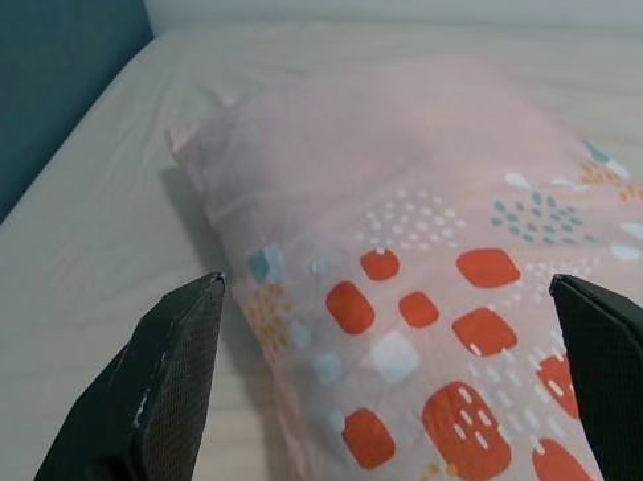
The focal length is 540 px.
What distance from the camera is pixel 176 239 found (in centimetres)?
60.4

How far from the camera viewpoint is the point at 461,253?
1.064 feet

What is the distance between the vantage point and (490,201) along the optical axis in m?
0.355

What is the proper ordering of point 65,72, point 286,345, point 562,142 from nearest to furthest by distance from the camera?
point 286,345, point 562,142, point 65,72

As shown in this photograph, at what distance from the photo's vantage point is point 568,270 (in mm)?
308

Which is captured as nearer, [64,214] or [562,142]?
[562,142]

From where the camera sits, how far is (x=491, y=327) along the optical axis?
28.7cm

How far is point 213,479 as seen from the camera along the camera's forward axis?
408 mm

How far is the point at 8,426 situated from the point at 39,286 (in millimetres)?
161

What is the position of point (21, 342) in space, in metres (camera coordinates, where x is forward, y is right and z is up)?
(0.524, -0.287, -0.098)

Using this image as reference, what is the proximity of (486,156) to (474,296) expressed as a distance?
134 millimetres

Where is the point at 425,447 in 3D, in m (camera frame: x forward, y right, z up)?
(0.267, 0.052, -0.103)

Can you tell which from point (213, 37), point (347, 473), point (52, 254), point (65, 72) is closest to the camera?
point (347, 473)

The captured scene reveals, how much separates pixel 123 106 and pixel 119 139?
85 mm

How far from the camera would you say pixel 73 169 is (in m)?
0.719

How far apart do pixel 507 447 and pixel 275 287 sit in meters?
0.182

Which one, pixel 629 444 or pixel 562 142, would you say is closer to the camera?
pixel 629 444

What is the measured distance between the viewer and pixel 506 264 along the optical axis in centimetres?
31.4

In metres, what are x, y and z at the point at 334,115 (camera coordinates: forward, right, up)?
(0.462, 0.011, 0.108)

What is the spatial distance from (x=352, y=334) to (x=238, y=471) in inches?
6.86

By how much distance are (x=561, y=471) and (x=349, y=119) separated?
31.0cm

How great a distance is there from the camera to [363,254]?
1.119ft

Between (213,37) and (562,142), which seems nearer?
(562,142)
